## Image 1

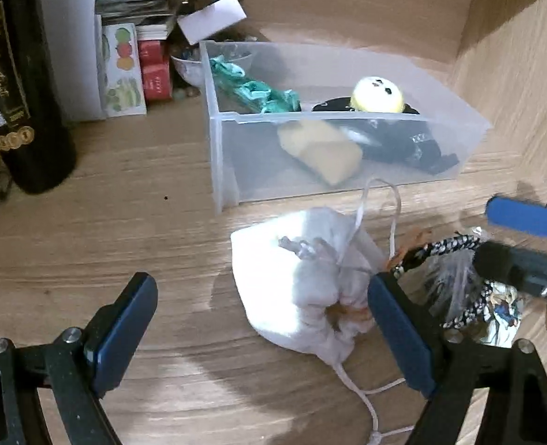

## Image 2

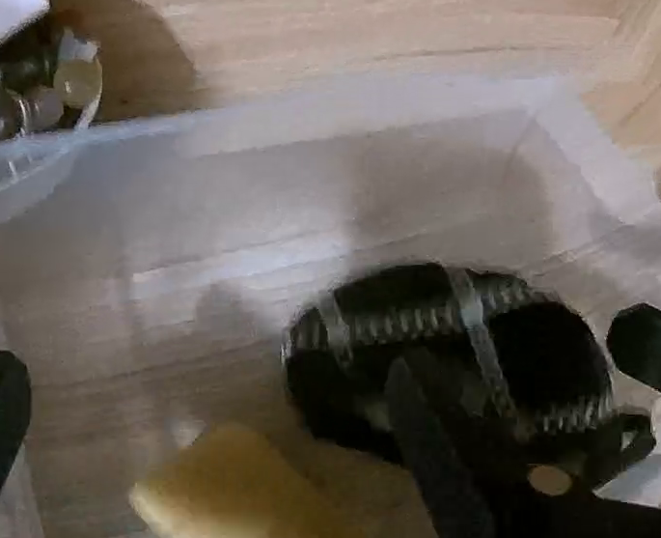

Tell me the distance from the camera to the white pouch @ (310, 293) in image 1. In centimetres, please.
11.2 cm
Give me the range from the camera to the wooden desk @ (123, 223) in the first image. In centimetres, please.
17.0 cm
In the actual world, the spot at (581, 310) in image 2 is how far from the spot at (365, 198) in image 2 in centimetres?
11.5 cm
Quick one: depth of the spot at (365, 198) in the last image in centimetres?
24.8 cm
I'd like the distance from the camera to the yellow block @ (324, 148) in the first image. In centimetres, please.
17.7 cm
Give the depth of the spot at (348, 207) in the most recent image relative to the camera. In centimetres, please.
24.7 cm
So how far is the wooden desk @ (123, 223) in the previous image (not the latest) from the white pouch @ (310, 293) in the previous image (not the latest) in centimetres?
12.9 cm
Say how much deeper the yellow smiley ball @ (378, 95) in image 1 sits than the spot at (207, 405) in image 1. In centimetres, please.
10.3 cm
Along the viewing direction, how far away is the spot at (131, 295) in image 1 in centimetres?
8.5 cm
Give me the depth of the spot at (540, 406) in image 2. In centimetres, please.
18.5 cm
